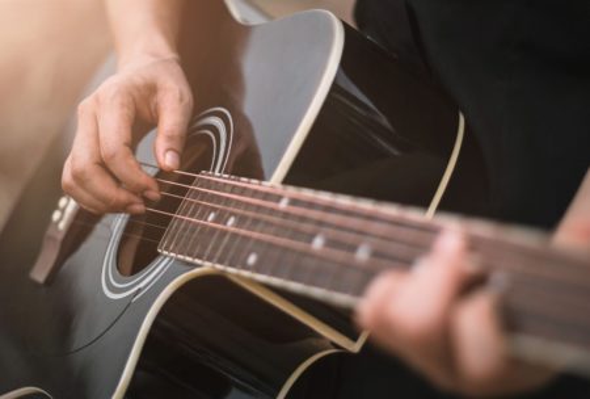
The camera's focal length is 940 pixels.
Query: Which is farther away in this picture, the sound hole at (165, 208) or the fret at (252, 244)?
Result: The sound hole.
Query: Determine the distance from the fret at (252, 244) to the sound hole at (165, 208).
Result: 14.6 cm or so.
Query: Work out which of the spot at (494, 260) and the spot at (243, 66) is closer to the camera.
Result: The closer one is the spot at (494, 260).
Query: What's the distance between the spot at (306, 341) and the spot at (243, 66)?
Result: About 21.7 cm apart.
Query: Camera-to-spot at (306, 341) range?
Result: It's roughly 62.5 cm from the lens.
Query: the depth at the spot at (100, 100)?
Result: The spot at (100, 100) sits about 70.2 cm away.
